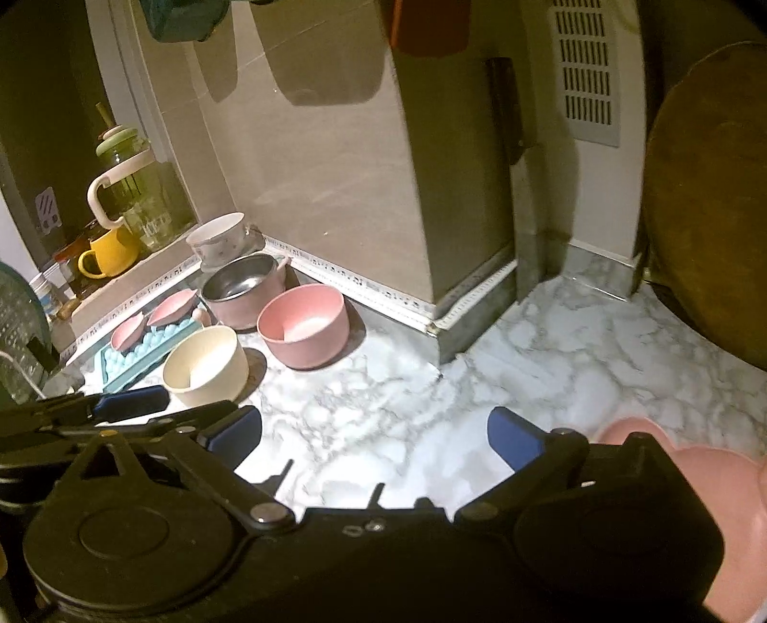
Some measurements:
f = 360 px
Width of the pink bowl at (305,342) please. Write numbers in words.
Eleven centimetres.
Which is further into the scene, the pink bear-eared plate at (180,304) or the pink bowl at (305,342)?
The pink bear-eared plate.
